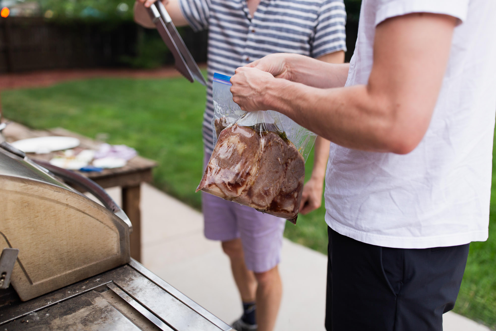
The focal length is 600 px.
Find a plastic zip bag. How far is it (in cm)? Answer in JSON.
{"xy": [256, 156], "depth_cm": 123.1}
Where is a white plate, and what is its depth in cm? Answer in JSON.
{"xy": [46, 144], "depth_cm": 225.6}
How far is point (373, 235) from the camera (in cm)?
116.8
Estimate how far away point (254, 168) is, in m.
1.226
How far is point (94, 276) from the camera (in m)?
1.256
